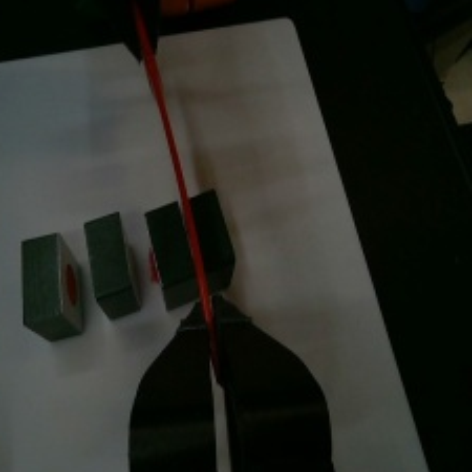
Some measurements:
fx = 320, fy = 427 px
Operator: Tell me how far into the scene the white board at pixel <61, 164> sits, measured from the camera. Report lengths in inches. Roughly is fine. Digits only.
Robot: 9
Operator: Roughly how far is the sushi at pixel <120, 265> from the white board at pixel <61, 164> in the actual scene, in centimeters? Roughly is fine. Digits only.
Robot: 10
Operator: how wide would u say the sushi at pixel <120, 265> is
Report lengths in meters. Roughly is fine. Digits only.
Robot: 0.02
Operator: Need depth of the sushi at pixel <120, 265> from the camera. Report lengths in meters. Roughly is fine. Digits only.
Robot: 0.17
